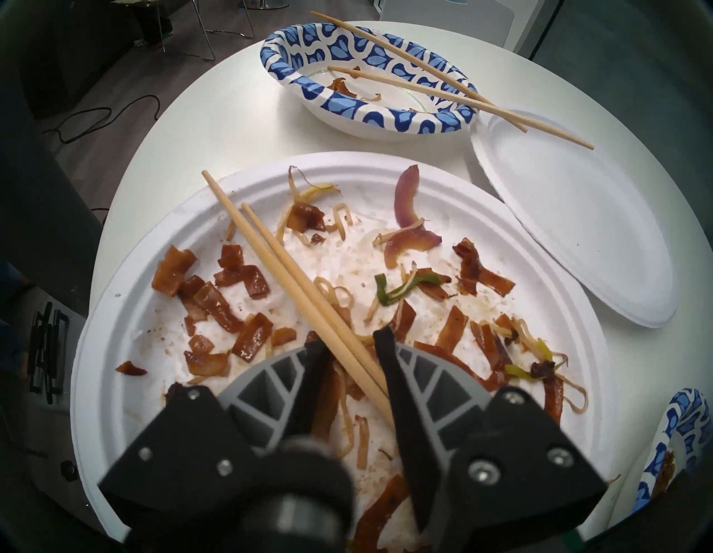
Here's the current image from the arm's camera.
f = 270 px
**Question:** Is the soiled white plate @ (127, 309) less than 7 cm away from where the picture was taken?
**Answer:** no

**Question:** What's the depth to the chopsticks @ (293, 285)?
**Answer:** 12.7 cm

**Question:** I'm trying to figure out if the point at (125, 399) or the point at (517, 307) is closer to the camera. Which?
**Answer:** the point at (125, 399)

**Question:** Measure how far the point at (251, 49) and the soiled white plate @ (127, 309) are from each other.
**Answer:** 31.2 cm

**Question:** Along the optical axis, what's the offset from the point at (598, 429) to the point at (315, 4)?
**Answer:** 253.4 cm

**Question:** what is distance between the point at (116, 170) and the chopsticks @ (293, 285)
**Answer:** 152.0 cm

